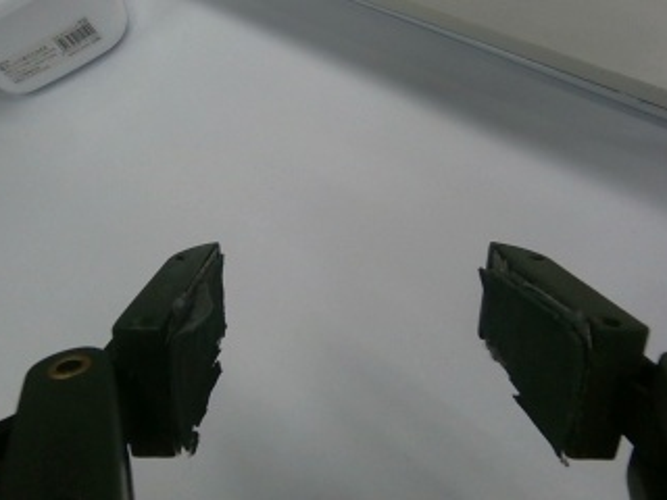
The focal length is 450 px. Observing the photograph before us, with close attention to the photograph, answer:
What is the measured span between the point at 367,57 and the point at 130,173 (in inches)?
6.11

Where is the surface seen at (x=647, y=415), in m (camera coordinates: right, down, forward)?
(0.045, 0.024, 0.066)

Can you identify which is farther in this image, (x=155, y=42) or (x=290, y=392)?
(x=155, y=42)

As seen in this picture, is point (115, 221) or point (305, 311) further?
point (115, 221)

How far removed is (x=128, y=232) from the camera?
0.246 m

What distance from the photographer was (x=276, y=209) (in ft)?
0.768

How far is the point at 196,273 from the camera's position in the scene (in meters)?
0.085

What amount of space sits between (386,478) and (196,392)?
4.88 inches

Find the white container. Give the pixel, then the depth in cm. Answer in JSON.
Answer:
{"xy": [30, 36], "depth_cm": 27.4}

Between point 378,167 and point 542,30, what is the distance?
4.14 inches

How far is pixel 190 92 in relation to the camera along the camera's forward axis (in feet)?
0.919

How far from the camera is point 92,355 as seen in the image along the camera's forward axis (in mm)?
67

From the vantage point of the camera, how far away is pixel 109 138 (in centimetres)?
27.8

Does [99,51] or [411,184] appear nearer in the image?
[411,184]

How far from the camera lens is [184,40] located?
0.987ft

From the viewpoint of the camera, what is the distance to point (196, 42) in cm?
29.8

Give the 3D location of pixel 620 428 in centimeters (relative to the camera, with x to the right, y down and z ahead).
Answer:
(4.4, 2.8, 7.1)

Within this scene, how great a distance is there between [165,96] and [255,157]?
0.278 feet
